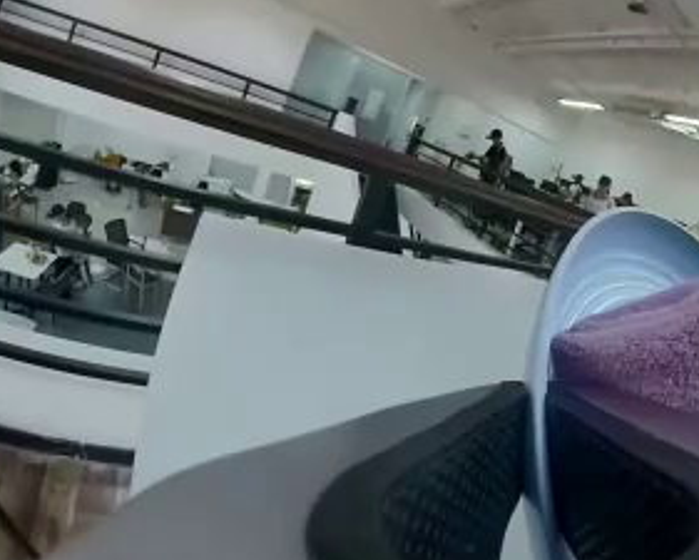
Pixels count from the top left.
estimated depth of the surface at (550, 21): 4.2 metres.
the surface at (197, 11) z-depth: 5.2 metres.
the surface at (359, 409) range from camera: 0.5 metres.
